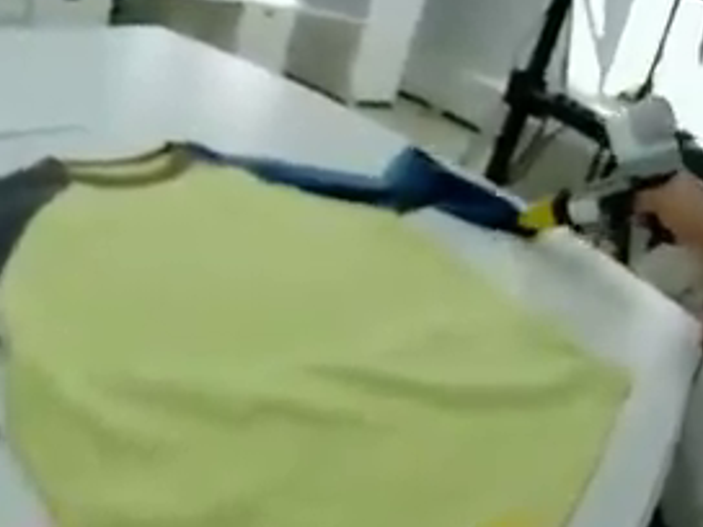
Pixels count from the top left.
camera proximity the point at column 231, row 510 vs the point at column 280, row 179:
the point at column 231, row 510
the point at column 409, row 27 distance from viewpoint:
432 cm
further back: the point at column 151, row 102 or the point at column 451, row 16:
the point at column 451, row 16
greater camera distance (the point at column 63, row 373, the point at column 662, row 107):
the point at column 662, row 107
